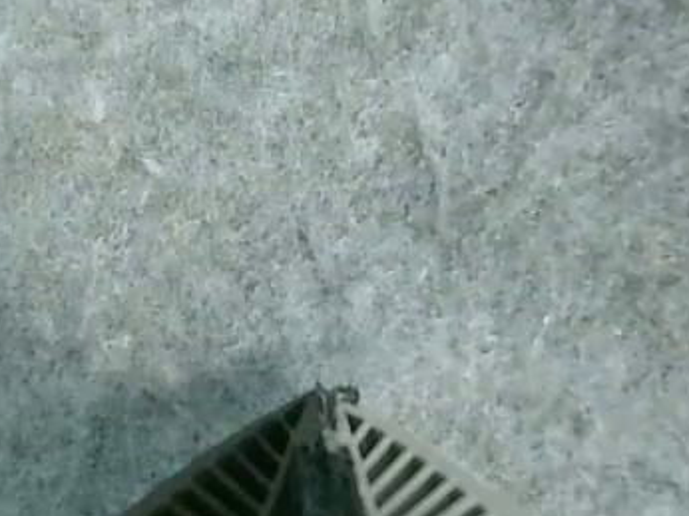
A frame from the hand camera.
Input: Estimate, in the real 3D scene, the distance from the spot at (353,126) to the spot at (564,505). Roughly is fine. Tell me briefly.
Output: The estimated distance from the spot at (564,505) to the spot at (353,126) is 0.07 m.
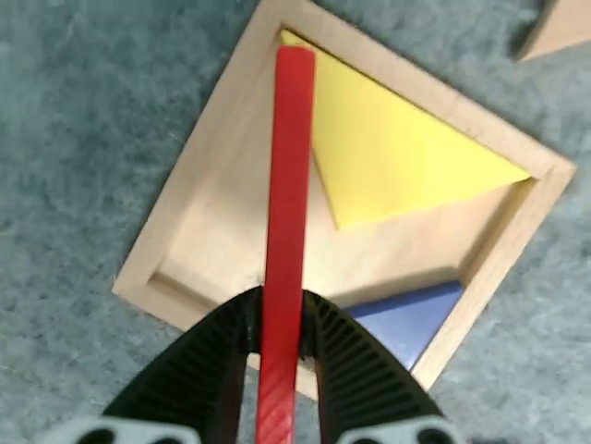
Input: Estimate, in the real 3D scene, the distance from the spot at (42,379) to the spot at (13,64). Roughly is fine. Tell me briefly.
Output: The estimated distance from the spot at (13,64) to the spot at (42,379) is 0.12 m.
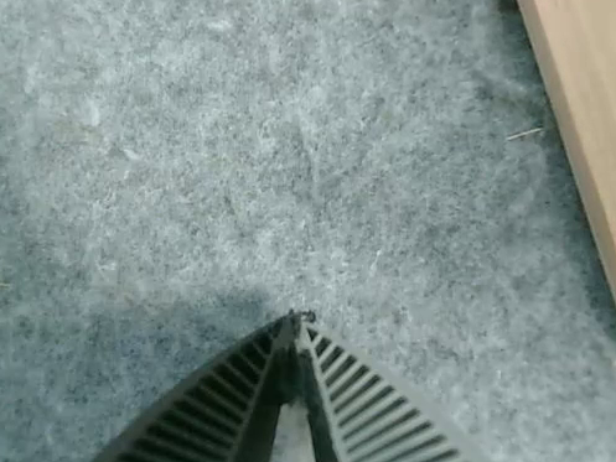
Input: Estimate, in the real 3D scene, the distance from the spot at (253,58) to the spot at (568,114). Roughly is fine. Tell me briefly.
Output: The estimated distance from the spot at (568,114) to the spot at (253,58) is 0.08 m.
